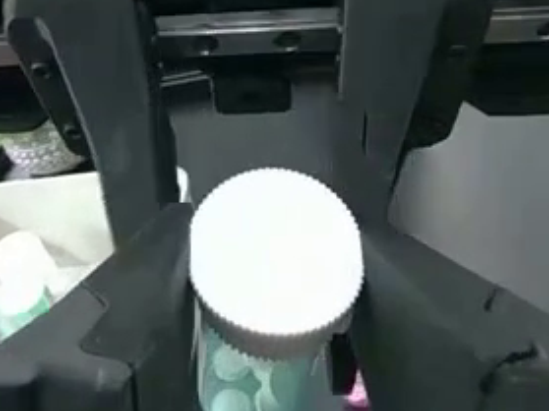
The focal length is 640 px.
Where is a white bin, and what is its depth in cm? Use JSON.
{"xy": [52, 205], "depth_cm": 44.4}
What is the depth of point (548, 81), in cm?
16.5
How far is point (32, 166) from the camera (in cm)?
56.2
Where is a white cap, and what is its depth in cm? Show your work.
Pixel: (274, 233)
Edge pixels: (276, 170), (276, 356)
Size in pixels = 356 - 170 = 186 px
Physical size ≈ 2.7 cm
Depth = focal length · physical size / size in pixels = 640 · 2.7 / 186 = 9.3 cm
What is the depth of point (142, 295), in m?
0.073
